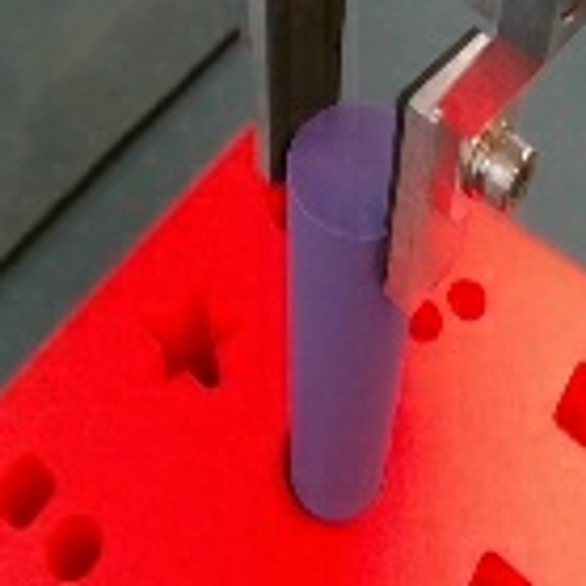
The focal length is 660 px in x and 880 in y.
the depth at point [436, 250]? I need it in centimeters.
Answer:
Roughly 13.1 cm.
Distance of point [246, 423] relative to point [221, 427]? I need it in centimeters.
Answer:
Roughly 0.9 cm.
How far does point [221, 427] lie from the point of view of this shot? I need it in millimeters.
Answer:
Roughly 231 mm.
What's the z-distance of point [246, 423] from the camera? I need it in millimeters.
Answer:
Roughly 231 mm.
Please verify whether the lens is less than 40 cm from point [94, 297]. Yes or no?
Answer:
Yes.
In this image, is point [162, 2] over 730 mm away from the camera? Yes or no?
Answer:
No.
